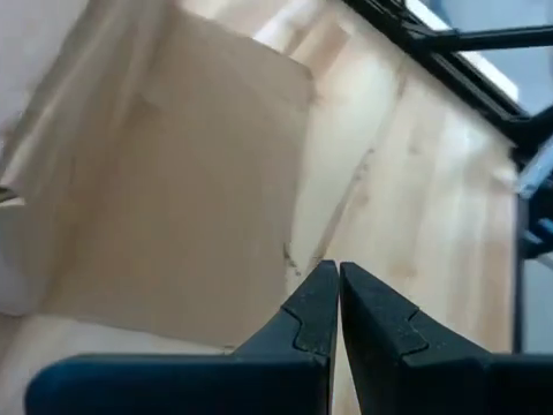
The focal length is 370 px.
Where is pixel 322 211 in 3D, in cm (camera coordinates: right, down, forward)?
(4.3, 0.4, 34.9)

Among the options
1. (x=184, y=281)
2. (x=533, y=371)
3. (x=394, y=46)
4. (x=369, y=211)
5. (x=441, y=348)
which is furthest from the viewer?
(x=394, y=46)

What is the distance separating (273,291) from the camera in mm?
294

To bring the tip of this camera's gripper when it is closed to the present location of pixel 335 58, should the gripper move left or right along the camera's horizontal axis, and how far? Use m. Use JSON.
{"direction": "right", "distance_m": 0.057}

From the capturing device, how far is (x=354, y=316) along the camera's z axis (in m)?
0.081

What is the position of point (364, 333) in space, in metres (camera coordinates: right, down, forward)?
(0.018, 0.025, 0.073)

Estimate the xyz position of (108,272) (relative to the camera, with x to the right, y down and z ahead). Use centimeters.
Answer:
(-10.9, 4.3, 25.0)

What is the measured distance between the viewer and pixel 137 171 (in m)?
0.288

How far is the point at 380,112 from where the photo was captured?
0.455 meters

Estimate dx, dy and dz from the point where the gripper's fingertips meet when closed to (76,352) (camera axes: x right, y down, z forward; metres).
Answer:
(-0.134, 0.065, 0.116)

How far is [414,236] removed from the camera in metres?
0.387

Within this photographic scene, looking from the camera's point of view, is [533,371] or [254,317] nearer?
[533,371]

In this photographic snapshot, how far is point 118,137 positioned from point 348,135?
0.234 metres

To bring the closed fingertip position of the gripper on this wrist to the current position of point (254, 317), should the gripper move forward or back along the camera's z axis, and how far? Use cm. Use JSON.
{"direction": "forward", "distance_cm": 17.0}

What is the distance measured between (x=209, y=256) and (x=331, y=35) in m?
0.346

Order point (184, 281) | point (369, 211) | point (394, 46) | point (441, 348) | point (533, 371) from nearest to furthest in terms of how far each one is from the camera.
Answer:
point (533, 371)
point (441, 348)
point (184, 281)
point (369, 211)
point (394, 46)

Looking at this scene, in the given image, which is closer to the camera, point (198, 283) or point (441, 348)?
point (441, 348)

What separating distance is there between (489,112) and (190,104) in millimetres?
471

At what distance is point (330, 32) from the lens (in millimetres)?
479

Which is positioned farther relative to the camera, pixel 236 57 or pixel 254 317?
pixel 236 57

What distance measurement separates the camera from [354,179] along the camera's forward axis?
385 millimetres

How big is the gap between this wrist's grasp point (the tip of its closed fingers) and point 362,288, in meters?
0.027

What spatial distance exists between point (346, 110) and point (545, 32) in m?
0.293

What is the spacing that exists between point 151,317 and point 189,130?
15.7 cm

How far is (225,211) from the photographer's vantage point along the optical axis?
0.306 meters

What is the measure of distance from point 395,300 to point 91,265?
0.226m

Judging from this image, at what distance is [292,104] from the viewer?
1.288 ft
